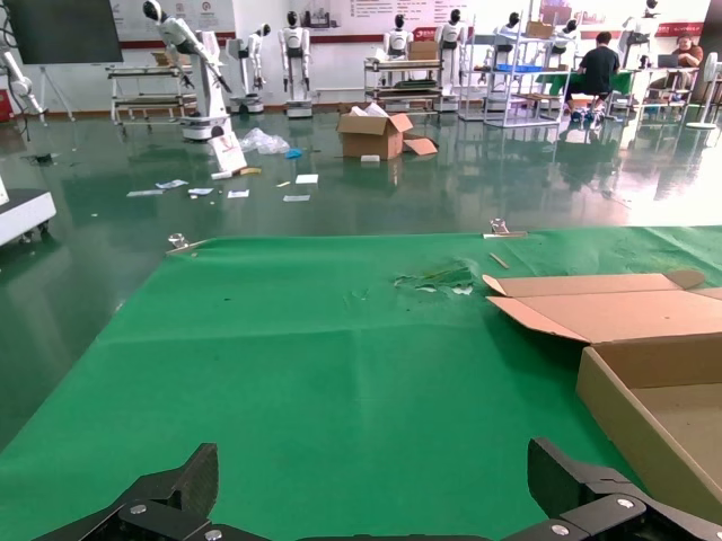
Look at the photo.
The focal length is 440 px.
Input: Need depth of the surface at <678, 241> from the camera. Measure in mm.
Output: approx. 793mm
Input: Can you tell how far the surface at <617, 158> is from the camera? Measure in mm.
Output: approx. 3827mm
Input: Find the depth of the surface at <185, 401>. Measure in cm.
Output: approx. 45.8cm
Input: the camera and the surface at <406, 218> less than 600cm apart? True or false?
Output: true
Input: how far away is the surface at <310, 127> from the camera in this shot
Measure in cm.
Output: approx. 514.1cm
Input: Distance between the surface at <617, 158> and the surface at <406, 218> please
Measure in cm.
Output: approx. 234.0cm
